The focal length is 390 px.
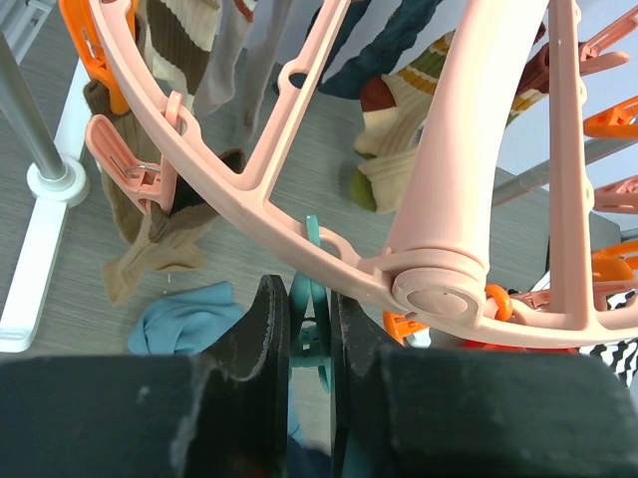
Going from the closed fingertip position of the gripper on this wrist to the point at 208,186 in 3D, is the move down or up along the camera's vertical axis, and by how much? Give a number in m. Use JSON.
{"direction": "up", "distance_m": 0.033}

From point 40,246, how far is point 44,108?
176 millimetres

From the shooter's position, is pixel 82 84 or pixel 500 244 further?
pixel 500 244

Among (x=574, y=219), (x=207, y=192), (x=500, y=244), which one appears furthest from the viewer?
(x=500, y=244)

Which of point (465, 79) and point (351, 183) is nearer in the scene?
point (465, 79)

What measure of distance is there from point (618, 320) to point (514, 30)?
0.362ft

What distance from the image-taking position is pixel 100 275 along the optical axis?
44.6 centimetres

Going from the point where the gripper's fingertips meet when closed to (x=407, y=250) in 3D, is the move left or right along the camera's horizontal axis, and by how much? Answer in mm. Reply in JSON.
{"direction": "right", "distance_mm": 28}

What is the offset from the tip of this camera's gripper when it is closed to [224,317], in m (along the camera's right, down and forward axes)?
(-0.108, 0.071, 0.309)

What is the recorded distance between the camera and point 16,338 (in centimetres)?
38.3

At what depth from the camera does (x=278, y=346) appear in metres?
0.085

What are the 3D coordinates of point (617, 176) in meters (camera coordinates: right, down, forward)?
(0.543, -0.118, 0.706)

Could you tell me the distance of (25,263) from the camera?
1.327 feet

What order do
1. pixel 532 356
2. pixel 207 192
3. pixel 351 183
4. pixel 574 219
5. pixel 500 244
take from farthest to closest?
pixel 500 244 > pixel 351 183 > pixel 574 219 > pixel 207 192 > pixel 532 356

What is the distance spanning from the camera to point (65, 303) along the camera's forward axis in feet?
1.397

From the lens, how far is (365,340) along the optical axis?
0.087 m

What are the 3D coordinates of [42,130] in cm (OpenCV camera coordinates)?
(-24.0, -9.5, 33.4)

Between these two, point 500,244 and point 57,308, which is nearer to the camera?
point 57,308

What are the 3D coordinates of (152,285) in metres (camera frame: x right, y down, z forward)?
(-0.200, 0.053, 0.464)

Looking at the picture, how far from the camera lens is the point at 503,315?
0.124 metres

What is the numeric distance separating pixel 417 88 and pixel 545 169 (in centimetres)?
16.0

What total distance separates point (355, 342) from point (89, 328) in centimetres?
43.9

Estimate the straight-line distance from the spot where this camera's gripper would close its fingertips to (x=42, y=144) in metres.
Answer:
0.334

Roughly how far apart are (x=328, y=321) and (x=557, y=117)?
5.67 inches

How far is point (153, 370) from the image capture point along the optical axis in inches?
1.31

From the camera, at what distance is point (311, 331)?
4.87 inches

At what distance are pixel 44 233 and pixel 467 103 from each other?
0.455 meters
